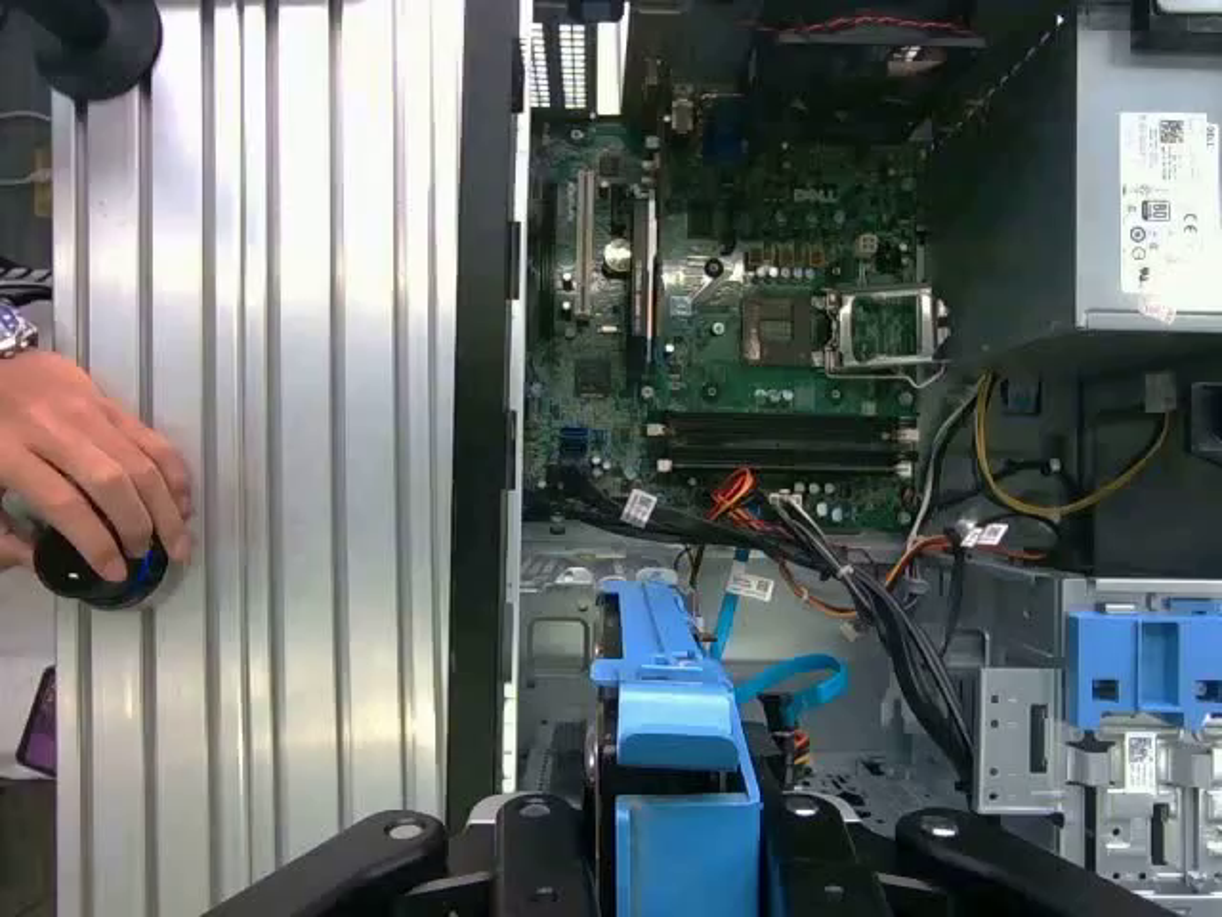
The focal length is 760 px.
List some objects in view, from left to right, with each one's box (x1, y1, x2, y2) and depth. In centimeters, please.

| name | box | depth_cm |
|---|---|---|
| green motherboard | [525, 122, 924, 529] | 45.7 |
| blue plastic drive bracket | [592, 583, 762, 917] | 11.7 |
| grey power supply | [930, 11, 1222, 371] | 32.0 |
| blue plastic drive bracket | [1065, 600, 1222, 730] | 30.2 |

